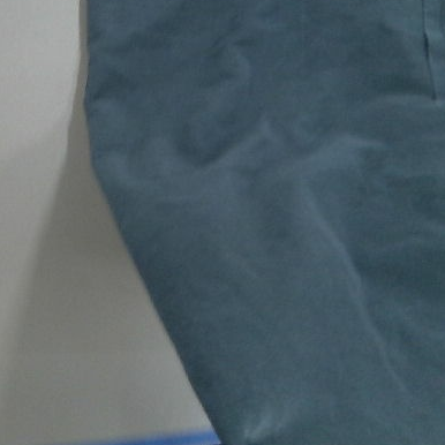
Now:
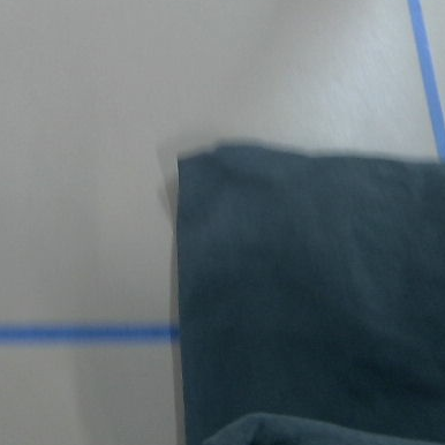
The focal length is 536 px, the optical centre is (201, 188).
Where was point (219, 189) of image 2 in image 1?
out of view
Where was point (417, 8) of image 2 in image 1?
out of view
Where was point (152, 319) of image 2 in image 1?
out of view
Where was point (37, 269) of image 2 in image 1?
out of view
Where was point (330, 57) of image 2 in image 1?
out of view
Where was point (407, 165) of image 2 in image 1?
out of view
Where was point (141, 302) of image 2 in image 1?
out of view
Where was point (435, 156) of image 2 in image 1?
out of view
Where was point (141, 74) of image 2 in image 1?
out of view
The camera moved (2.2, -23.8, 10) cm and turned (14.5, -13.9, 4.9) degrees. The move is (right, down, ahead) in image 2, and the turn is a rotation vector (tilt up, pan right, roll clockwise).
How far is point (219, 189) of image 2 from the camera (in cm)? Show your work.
Same point in image 1: out of view, so can't triangulate
Estimated depth ≈ 34.9 cm
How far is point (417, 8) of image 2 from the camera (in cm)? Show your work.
Same point in image 1: out of view, so can't triangulate
Estimated depth ≈ 42.0 cm
